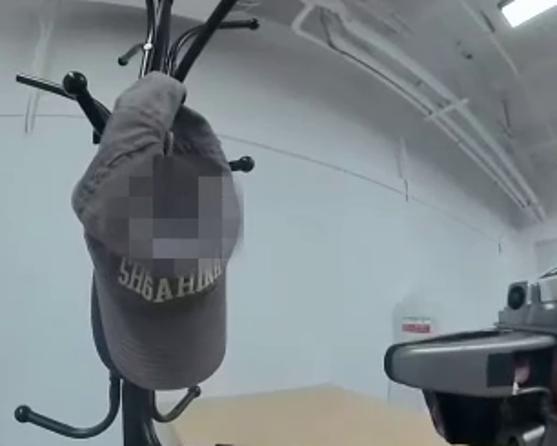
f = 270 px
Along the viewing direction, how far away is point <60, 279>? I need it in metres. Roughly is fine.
0.91 m
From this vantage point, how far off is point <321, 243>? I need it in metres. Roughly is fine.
1.69 m
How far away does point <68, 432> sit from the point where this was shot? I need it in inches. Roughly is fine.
7 in
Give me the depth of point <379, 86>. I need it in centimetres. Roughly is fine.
239 cm
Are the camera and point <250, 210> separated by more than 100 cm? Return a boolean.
True
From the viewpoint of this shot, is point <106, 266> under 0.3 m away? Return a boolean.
True
